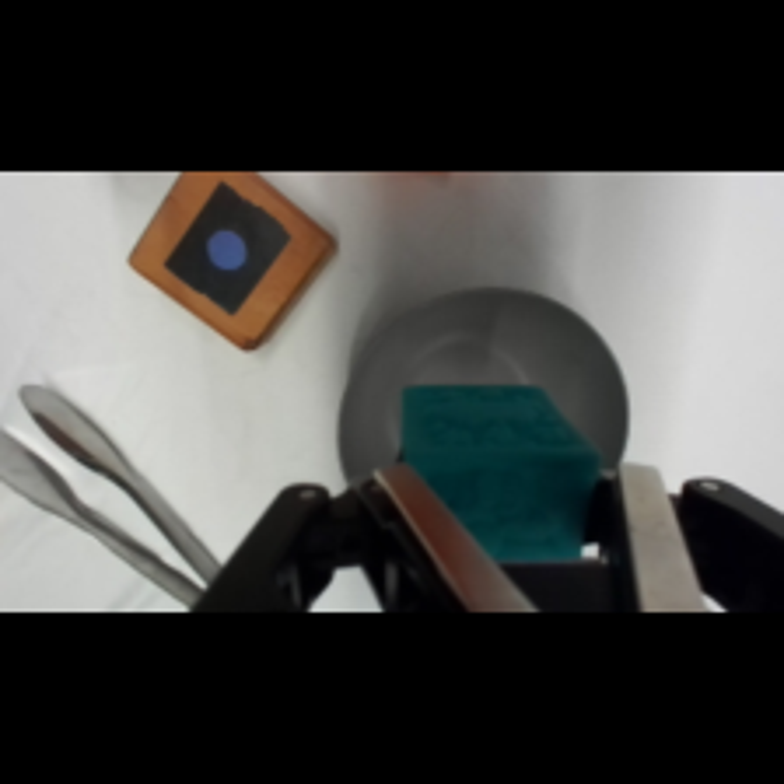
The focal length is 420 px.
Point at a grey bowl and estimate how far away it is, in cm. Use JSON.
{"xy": [439, 358], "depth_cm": 29.9}
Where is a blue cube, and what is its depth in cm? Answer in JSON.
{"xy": [495, 470], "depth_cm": 11.9}
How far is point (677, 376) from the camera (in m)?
0.31
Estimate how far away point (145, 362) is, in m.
0.30
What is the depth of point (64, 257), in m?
0.28
